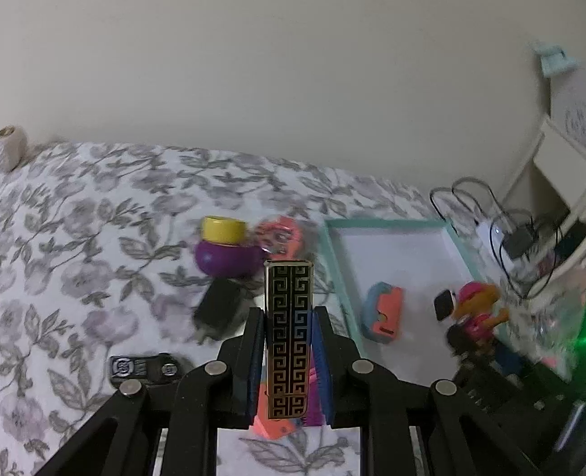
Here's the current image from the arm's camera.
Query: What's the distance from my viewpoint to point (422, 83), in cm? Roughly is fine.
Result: I'd estimate 41 cm.
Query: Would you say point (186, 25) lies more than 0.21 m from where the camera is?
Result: yes
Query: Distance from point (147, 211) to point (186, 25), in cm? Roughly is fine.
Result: Straight line: 32 cm.
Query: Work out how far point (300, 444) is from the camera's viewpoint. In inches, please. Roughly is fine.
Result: It's roughly 8 in from the lens.
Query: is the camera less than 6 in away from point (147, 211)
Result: no
